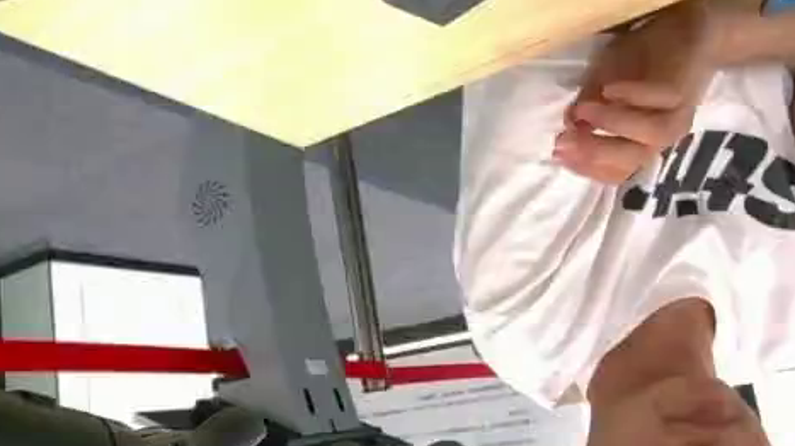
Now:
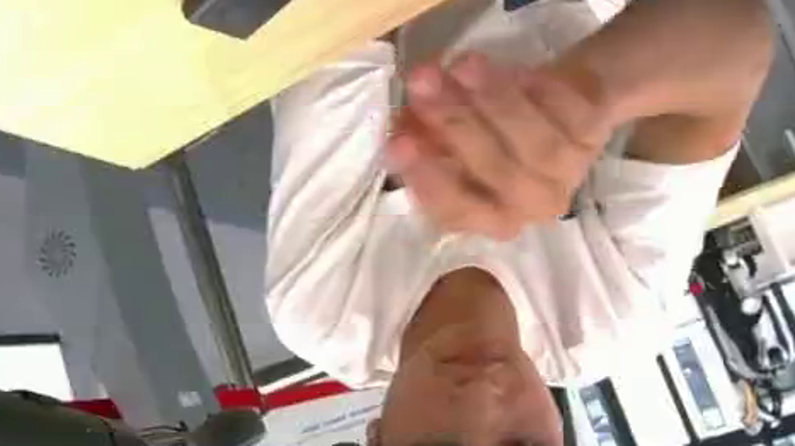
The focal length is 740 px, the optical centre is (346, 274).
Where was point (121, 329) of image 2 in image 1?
[260, 287]
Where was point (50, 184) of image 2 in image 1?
[212, 132]
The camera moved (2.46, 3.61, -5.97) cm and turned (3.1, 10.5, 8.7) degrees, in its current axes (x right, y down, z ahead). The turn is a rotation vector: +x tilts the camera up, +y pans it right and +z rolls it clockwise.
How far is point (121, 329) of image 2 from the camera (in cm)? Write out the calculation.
Match in image 1: (260, 287)
Lens distortion: small
Without the rotation = (260, 287) rotated by (-3.1, -10.5, -8.7) degrees = (124, 352)
Disparity in y = 352 - 329 = 23 px
Pixels from centre = 352 - 274 = 78 px
Depth = (focal length × move down - pixels from centre × move ahead) / disparity = (740 × 3.61 - 78 × (-5.97)) / 23 = (2671.4 - (-465.66)) / 23 = 3137.06 / 23 = 136.4 cm
